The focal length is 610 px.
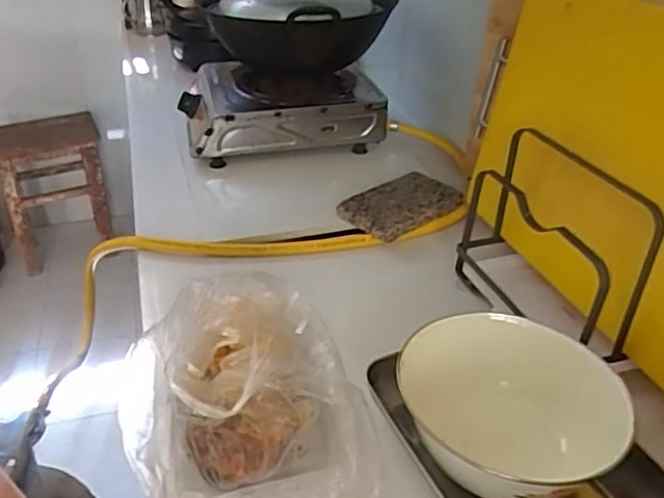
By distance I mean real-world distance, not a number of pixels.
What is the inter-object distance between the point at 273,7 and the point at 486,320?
24.17 inches

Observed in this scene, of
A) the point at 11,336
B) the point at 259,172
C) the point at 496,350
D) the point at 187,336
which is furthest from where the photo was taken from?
the point at 11,336

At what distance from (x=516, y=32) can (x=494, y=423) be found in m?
0.504

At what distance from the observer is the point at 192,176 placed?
1.118 metres

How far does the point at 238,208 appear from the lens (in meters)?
1.160

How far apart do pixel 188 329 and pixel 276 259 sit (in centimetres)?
33.2

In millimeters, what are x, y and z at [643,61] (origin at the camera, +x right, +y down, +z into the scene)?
(328, -200, 670)

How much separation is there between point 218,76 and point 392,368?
2.384ft

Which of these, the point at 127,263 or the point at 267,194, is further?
the point at 127,263

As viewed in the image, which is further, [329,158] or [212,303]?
[329,158]

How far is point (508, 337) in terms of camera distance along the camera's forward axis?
68.0 centimetres

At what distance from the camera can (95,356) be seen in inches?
74.12

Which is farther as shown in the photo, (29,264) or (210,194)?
(29,264)

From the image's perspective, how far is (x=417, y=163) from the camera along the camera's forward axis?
1.165m

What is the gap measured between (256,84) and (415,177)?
362 millimetres

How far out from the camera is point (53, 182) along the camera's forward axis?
2.360m

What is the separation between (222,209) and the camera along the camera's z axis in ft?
3.833

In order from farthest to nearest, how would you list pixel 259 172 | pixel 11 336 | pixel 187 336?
pixel 11 336
pixel 259 172
pixel 187 336

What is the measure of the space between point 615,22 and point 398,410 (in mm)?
478

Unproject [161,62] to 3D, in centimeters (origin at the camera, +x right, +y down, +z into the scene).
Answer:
(-54.8, -60.0, 189.0)

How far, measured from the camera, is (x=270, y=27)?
3.192 ft

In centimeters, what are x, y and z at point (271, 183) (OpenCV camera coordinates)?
(-11.3, -12.3, 112.8)

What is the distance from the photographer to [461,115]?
1.285 m
